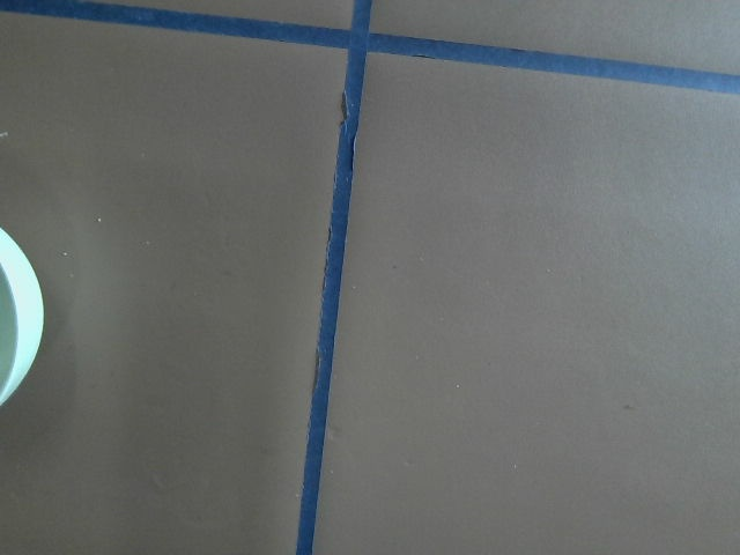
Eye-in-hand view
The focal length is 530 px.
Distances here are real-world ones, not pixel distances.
direct distance point (117, 140)–point (103, 229): 0.051 m.
point (117, 140) z distance from camera: 0.302 m.
depth reading for point (103, 229): 0.308 m.
sensor-to-point (400, 148) distance: 0.303 m.
point (4, 88) z distance from camera: 0.299 m.
point (359, 71) range from camera: 0.298 m.
